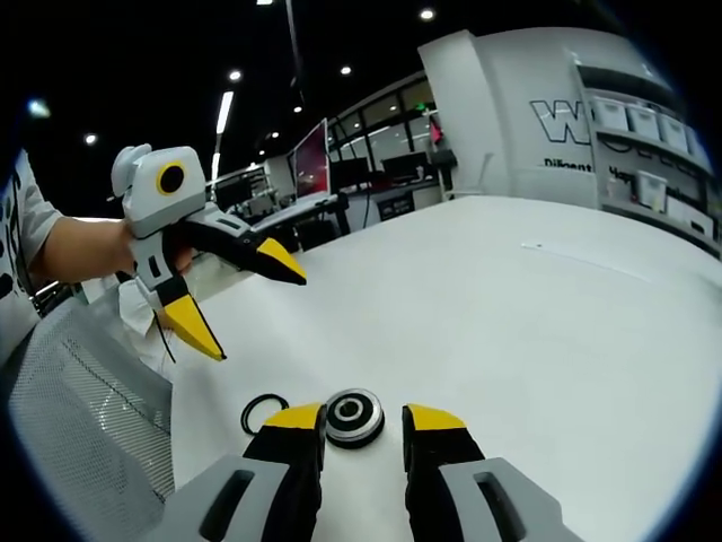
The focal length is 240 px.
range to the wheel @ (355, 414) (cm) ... 13
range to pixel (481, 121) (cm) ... 155
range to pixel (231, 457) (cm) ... 5
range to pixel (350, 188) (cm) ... 239
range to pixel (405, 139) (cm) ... 300
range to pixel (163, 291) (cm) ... 11
